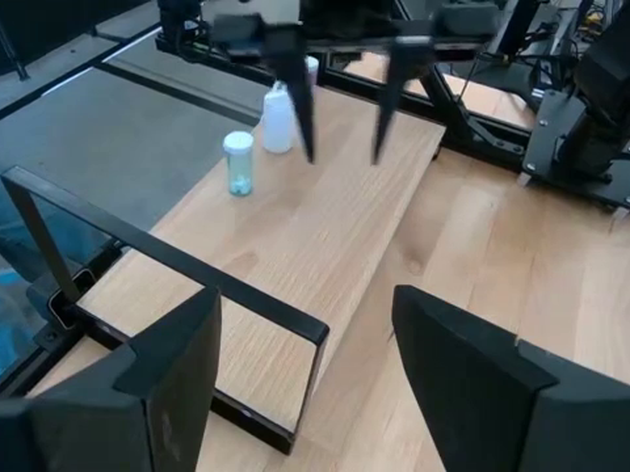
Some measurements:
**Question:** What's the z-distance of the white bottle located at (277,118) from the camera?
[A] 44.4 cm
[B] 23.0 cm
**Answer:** A

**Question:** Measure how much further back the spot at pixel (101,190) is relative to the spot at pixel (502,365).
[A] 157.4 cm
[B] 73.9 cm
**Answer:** A

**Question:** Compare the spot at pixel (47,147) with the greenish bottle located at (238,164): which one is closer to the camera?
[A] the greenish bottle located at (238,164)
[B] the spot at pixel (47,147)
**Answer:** A

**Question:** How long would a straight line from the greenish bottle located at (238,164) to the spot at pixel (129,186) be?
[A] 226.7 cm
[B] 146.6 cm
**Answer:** B

